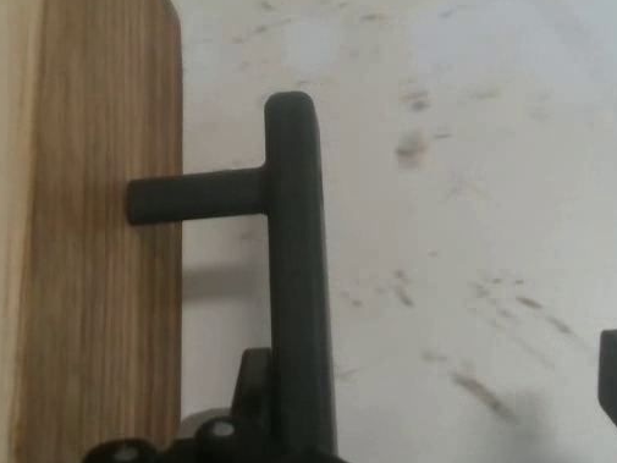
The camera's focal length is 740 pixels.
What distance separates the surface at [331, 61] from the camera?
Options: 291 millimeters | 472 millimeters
291 millimeters
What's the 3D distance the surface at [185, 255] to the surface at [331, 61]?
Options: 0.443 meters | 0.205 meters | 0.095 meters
0.095 meters
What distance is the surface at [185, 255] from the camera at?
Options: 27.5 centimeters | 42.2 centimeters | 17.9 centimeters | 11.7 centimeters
27.5 centimeters
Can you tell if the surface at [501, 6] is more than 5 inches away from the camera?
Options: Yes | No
Yes
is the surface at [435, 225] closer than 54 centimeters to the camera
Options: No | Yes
Yes
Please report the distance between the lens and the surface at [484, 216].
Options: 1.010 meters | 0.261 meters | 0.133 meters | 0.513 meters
0.261 meters
